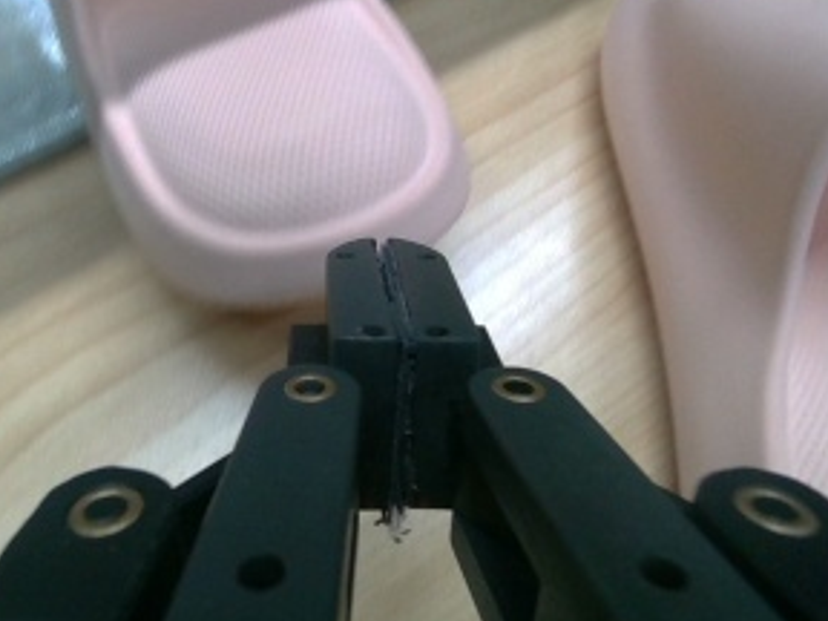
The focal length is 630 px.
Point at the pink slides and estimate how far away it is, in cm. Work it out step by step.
Position in the image: (280, 145)
Endpoints: (103, 151), (422, 54)
Apparent span = sqrt((422 - 103)**2 + (151 - 54)**2) = 333 px
Actual span ~ 8.5 cm
Depth = focal length * actual span / apparent span = 630 * 8.5 / 333 = 16.1 cm
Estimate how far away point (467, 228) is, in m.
0.19
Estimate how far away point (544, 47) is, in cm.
22.7
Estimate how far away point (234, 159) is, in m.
0.14
